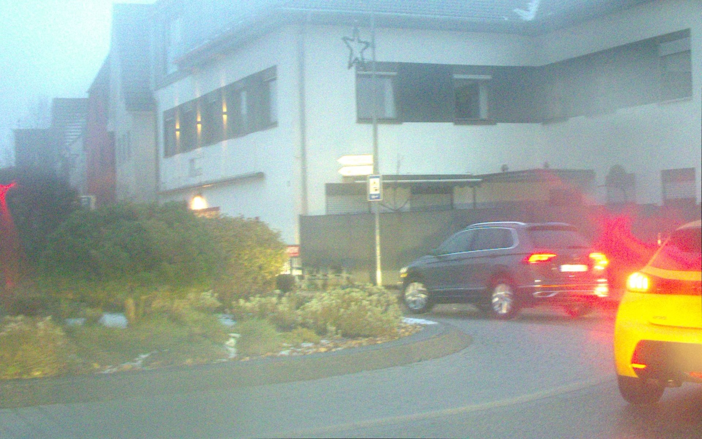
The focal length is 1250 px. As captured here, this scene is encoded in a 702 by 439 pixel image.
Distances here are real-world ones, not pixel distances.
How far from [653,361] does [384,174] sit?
2329cm

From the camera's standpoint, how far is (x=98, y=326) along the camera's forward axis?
11.1 m

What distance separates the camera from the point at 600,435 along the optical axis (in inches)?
328

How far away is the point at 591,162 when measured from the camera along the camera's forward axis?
35.3 m

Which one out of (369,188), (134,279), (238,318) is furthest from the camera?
(369,188)

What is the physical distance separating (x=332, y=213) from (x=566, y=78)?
27.2 feet

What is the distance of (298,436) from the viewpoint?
26.7ft

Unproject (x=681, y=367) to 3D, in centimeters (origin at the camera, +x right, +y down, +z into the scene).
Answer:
(224, 101, 842)

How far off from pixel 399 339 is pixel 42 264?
3830mm

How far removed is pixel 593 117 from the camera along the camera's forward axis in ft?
115

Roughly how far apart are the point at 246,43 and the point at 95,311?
84.2 feet

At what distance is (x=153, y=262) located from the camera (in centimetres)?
1136

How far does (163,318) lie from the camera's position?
1164 cm

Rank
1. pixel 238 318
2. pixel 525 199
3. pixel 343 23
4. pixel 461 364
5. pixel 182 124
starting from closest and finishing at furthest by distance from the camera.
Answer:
pixel 461 364
pixel 238 318
pixel 343 23
pixel 525 199
pixel 182 124

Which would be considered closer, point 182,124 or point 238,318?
point 238,318

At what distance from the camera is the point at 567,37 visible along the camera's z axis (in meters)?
36.2

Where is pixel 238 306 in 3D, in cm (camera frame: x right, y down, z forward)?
(-120, 99, 1365)

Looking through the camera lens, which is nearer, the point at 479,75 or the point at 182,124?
the point at 479,75

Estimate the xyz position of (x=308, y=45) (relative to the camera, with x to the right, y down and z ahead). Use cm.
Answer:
(-110, -463, 3447)

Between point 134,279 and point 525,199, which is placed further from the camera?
point 525,199

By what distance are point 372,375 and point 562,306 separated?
10243 mm

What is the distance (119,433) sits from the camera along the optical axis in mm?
8145

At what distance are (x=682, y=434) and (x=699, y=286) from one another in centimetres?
100
